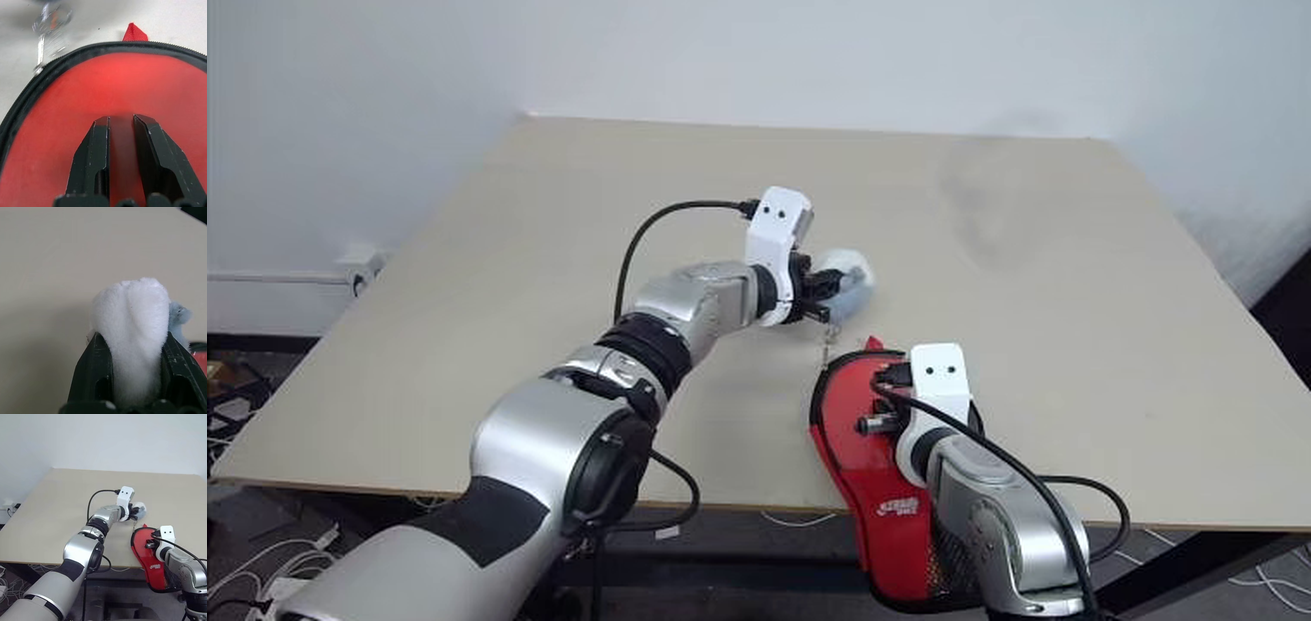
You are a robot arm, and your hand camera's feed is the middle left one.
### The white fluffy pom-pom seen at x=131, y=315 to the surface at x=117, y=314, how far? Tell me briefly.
Looks like 0.6 cm.

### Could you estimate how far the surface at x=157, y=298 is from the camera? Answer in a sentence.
I'd estimate 7.5 cm.

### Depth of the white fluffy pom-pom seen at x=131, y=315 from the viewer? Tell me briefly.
Depth: 7.1 cm.

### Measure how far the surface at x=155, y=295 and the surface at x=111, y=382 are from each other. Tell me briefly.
Close to 4.1 cm.

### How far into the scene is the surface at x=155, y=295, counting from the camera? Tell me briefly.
Roughly 7.5 cm.

